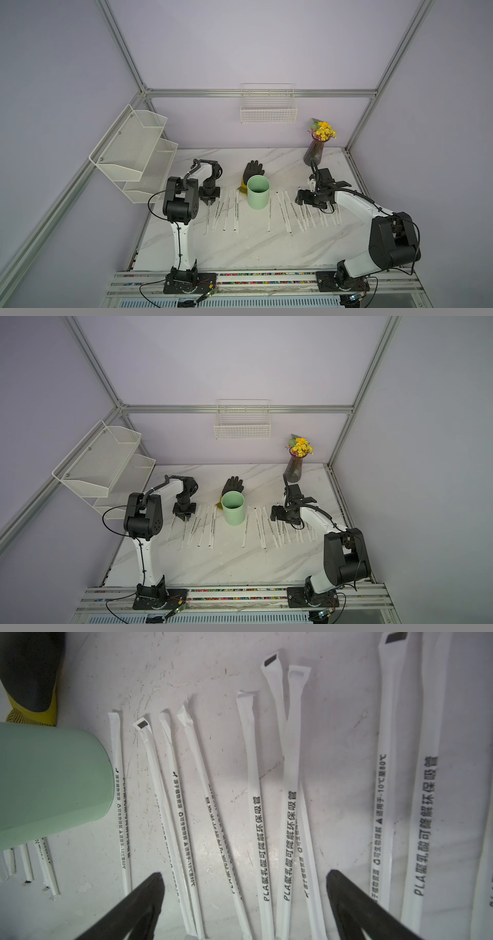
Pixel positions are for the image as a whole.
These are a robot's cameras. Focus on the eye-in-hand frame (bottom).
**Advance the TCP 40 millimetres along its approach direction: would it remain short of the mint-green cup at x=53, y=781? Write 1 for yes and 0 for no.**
1

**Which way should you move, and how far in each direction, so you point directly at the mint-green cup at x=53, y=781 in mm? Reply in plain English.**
That's 165 millimetres left and 22 millimetres up.

